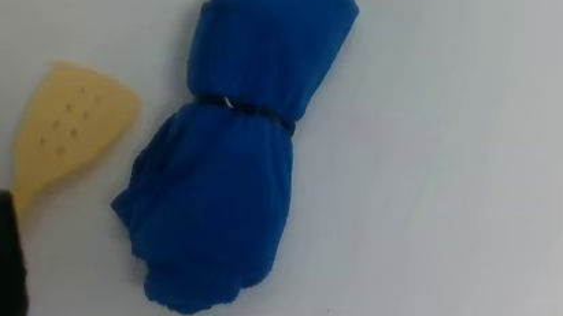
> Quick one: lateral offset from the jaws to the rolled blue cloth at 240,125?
51 millimeters left.
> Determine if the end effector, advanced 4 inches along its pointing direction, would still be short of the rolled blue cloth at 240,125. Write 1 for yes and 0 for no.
1
